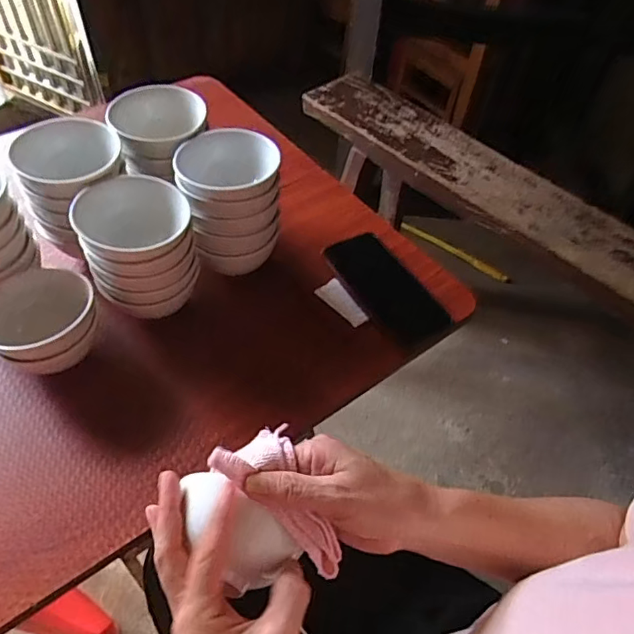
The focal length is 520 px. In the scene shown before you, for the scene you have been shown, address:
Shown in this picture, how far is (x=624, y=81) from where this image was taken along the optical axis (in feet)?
3.92

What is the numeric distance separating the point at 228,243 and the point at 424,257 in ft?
0.78

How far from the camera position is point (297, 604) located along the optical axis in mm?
287

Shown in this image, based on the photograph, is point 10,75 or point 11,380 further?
point 10,75

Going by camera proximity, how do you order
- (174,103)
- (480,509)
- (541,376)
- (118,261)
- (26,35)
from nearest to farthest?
1. (480,509)
2. (118,261)
3. (174,103)
4. (541,376)
5. (26,35)

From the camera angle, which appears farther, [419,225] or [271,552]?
[419,225]

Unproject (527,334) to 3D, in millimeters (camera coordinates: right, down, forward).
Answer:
(518, 45, 1275)

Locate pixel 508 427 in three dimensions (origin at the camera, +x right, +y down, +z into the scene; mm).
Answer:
(416, 241, 1107)

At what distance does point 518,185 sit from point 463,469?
0.58 metres

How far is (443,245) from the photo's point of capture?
1.43m

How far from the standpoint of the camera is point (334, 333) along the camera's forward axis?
1.790 ft

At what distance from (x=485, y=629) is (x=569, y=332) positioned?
1090 mm

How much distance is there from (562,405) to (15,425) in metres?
1.08

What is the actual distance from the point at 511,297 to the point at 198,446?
1064mm

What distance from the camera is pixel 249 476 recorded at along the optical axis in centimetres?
31.1

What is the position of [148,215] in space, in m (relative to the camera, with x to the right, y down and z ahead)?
(-0.152, -0.089, 0.478)

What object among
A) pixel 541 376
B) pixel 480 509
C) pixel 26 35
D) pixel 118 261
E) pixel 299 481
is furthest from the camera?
pixel 26 35

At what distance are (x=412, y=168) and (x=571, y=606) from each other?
0.65 metres

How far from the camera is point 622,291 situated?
0.66 m

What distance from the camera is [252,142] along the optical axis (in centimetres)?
53.0

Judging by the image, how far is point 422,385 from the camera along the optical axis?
1.13 meters

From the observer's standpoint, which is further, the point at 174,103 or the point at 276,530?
the point at 174,103

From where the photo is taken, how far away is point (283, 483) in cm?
31.1
